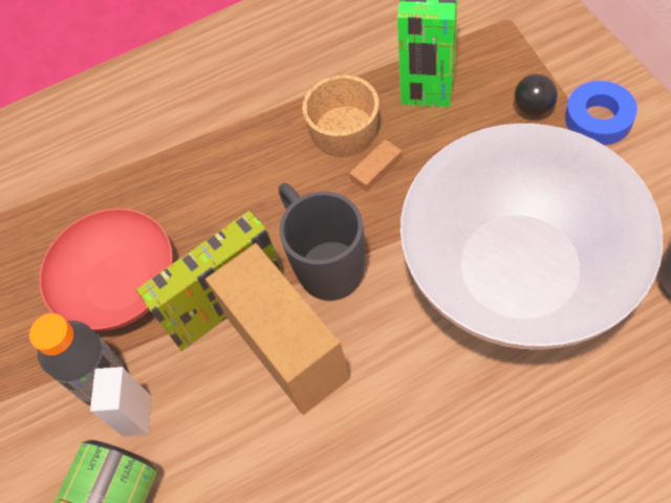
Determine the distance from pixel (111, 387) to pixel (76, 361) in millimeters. approx. 35mm
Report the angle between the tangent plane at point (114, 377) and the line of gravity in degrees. approx. 89 degrees
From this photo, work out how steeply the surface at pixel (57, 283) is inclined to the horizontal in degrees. approx. 43 degrees
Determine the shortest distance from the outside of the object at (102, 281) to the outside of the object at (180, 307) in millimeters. approx. 13mm
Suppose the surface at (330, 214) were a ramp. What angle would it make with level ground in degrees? approx. 88 degrees
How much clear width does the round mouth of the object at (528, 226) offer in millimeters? approx. 212mm
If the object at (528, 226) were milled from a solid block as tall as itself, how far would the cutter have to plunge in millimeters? approx. 72mm
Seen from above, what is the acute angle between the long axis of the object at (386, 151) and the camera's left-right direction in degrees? approx. 47 degrees
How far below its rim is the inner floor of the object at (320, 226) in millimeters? approx. 78mm
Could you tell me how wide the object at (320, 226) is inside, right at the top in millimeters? approx. 64mm
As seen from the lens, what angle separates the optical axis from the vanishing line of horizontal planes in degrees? approx. 61 degrees
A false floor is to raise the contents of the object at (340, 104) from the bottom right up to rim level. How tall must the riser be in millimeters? approx. 40mm
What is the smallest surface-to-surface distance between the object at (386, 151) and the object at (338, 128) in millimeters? approx. 11mm
